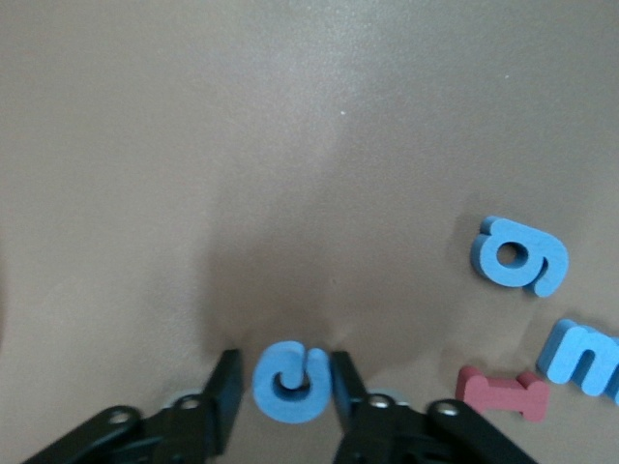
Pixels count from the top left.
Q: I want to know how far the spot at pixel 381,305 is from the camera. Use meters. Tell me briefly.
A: Along the camera's viewing axis, the spot at pixel 381,305 is 0.152 m out.
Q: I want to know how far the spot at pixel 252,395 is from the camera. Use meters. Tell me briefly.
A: Along the camera's viewing axis, the spot at pixel 252,395 is 0.160 m out.
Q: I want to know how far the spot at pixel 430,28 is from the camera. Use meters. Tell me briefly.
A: Along the camera's viewing axis, the spot at pixel 430,28 is 0.137 m out.
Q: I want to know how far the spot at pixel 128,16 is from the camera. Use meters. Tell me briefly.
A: Along the camera's viewing axis, the spot at pixel 128,16 is 0.141 m out.
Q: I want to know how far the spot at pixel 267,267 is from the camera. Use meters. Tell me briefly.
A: Along the camera's viewing axis, the spot at pixel 267,267 is 0.152 m out.
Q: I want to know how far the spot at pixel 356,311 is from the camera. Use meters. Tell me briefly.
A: Along the camera's viewing axis, the spot at pixel 356,311 is 0.153 m out.
